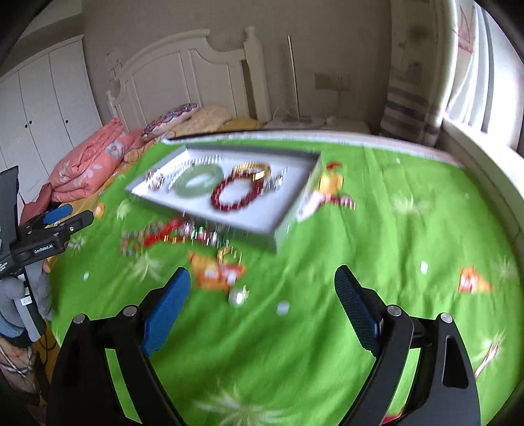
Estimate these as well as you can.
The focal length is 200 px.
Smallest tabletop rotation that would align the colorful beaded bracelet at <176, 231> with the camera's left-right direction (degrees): 1
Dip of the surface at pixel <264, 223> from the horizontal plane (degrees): 1
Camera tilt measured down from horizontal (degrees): 41
